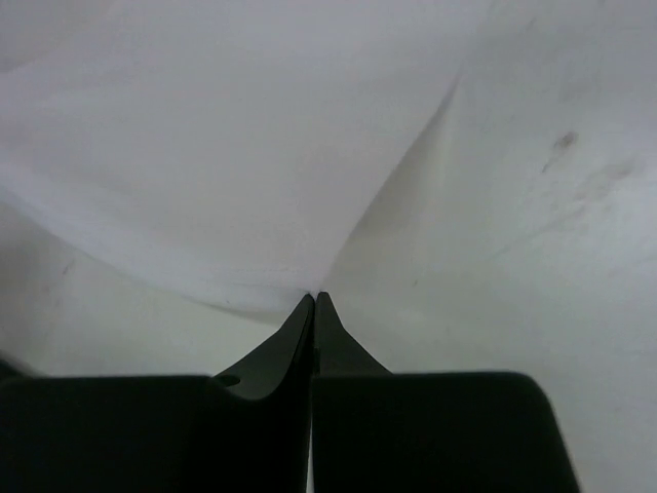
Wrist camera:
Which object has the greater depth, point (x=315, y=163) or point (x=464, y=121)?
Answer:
Point (x=315, y=163).
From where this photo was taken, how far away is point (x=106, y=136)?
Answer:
About 397 millimetres.
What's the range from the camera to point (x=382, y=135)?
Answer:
About 276 millimetres.
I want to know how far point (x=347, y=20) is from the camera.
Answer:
About 297 millimetres.
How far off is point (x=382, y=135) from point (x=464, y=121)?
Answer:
About 54 millimetres.
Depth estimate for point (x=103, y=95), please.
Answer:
About 409 millimetres.
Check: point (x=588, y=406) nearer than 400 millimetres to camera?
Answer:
Yes.
